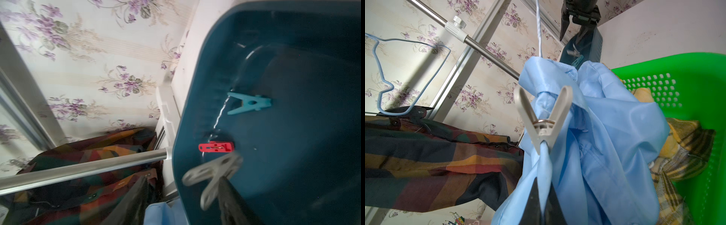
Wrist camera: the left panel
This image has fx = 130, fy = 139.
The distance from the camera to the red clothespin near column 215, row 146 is 20 cm.
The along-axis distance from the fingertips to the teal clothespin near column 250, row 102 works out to 8 cm.
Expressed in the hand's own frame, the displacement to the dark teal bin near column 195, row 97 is 2 cm to the right, 2 cm up and 11 cm forward.
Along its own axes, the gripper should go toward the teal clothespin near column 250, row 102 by 8 cm to the right and 3 cm up.
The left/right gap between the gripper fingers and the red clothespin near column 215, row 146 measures 5 cm to the right.
